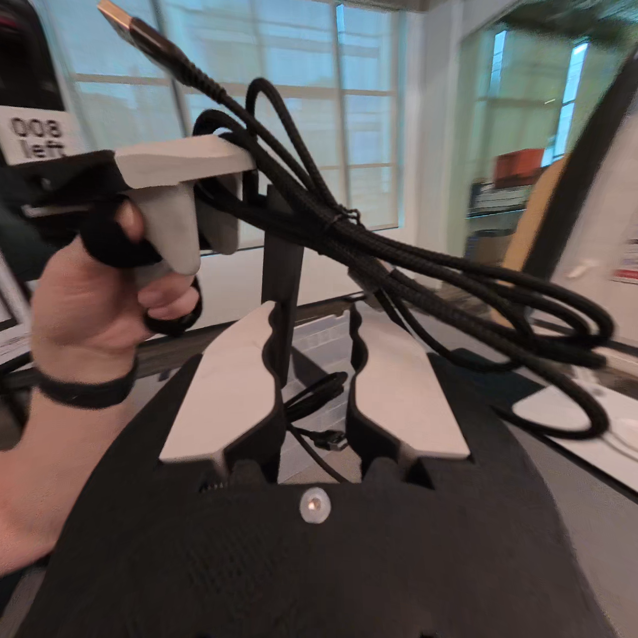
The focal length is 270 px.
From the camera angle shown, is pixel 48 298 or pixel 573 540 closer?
pixel 48 298

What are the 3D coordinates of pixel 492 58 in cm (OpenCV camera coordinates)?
(207.9, -311.3, 320.5)

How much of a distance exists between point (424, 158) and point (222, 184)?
3643 millimetres

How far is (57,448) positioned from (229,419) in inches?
8.90

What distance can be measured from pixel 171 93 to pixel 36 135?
9.457 ft

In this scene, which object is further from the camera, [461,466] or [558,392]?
[558,392]

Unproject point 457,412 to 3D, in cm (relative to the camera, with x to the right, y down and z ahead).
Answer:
(3.7, 2.5, 7.2)

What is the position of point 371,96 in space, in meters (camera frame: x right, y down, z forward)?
(0.555, -2.344, 2.820)

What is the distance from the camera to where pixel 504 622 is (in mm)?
38

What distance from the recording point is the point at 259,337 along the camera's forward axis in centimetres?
10.1

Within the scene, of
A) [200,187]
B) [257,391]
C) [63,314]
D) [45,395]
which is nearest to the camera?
[257,391]

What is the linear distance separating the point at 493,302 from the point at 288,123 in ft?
0.324

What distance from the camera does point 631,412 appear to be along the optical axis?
1.175 feet

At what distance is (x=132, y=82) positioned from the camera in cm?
209.2

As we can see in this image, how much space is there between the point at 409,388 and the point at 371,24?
152.96 inches

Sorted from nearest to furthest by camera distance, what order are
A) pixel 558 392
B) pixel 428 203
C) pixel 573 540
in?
pixel 573 540
pixel 558 392
pixel 428 203

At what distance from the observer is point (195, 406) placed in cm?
7.4

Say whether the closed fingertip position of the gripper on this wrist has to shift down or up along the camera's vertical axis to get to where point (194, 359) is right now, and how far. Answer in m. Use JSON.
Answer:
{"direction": "down", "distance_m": 0.021}

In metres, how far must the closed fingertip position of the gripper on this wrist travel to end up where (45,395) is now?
0.195

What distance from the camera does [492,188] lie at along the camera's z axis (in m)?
3.189

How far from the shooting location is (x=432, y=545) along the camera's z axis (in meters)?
0.045

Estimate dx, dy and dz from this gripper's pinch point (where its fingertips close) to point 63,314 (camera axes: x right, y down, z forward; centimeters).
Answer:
(-14.7, 0.4, 1.1)

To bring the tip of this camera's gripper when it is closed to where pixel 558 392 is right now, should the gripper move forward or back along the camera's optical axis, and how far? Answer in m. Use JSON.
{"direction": "forward", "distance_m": 0.268}

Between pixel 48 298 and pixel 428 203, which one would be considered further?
pixel 428 203

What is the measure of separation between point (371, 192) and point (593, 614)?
137.59 inches

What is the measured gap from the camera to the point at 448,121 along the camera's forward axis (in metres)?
2.709

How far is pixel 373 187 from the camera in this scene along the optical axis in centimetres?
312.6
